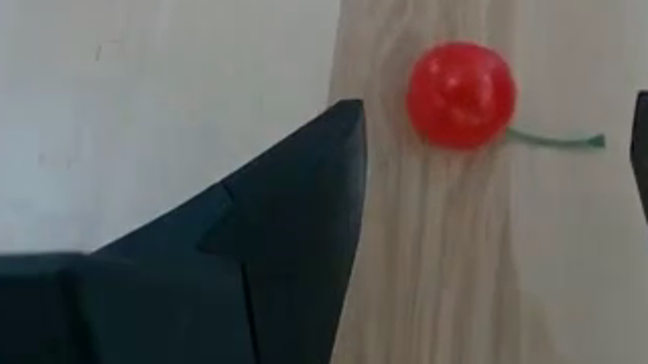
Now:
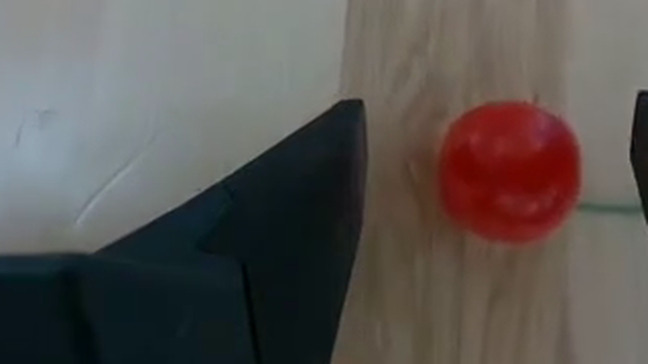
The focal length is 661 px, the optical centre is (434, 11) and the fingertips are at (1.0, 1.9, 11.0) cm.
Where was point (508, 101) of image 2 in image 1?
[463, 43]
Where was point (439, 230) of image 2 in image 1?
[409, 148]
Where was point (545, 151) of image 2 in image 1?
[489, 82]
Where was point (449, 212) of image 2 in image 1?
[415, 126]
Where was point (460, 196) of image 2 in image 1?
[422, 110]
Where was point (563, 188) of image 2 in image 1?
[501, 110]
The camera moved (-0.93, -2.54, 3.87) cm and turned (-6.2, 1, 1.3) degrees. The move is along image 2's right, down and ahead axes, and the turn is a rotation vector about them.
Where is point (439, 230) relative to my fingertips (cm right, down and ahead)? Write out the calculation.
Match in image 1: (409, 148)
Lens distortion: small
Corrected for the turn = (409, 148) rotated by (6.2, -1, -1.3) degrees = (400, 75)
Parallax in y = 75 − 230 = -155 px
Pixels from centre = 75 − 11 = 64 px
Depth = (focal length × move down − pixels from centre × move ahead) / parallax = (661 × (-2.54) − 64 × 3.87) / (-155) = (-1678.94 − 247.68) / (-155) = -1926.62 / (-155) = 12.4 cm
Right of the camera = (x − centre x) × depth / focal length = (439 − 434) × 12.4 / 661 = 0.1 cm
Down from the camera = (y − centre y) × depth / focal length = (230 − 11) × 12.4 / 661 = 4.1 cm
Offset = (right, down, depth) − fingertips = (0.1, 4.1, 12.4) − (1.0, 1.9, 11.0) = (-0.9, 2.2, 1.4) cm
Would closing now pinch that exact spot? no
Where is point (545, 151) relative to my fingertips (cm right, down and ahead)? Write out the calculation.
Match in image 1: (489, 82)
Lens distortion: small
Corrected for the turn = (489, 82) rotated by (6.2, -1, -1.3) degrees = (478, 9)
Parallax in y = 9 − 151 = -142 px
Pixels from centre = 9 − 11 = -2 px
Depth = (focal length × move down − pixels from centre × move ahead) / parallax = (661 × (-2.54) − (-2) × 3.87) / (-142) = (-1678.94 − (-7.74)) / (-142) = -1671.2 / (-142) = 11.8 cm
Right of the camera = (x − centre x) × depth / focal length = (545 − 434) × 11.8 / 661 = 2.0 cm
Down from the camera = (y − centre y) × depth / focal length = (151 − 11) × 11.8 / 661 = 2.5 cm
Offset = (right, down, depth) − fingertips = (2.0, 2.5, 11.8) − (1.0, 1.9, 11.0) = (1.0, 0.6, 0.8) cm
Would closing now pinch that exact spot? maybe
